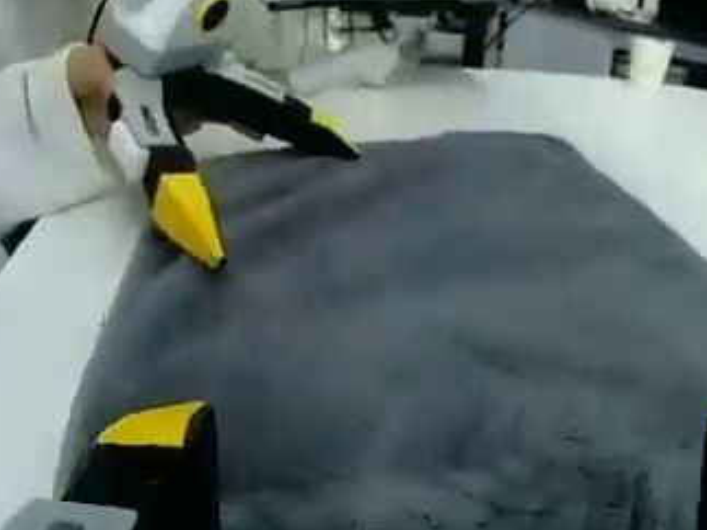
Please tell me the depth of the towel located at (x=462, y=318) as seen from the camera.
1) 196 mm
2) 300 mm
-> 1
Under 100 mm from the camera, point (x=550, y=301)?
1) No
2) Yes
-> 1
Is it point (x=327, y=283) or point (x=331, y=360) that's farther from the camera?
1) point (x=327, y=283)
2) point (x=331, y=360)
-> 1
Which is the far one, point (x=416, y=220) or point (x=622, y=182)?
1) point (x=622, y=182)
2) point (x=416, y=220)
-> 1
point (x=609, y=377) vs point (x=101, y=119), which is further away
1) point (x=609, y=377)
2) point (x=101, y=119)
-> 2
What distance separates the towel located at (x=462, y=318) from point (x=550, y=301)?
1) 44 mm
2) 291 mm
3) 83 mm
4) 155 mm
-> 1
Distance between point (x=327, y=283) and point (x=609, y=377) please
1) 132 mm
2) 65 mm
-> 1
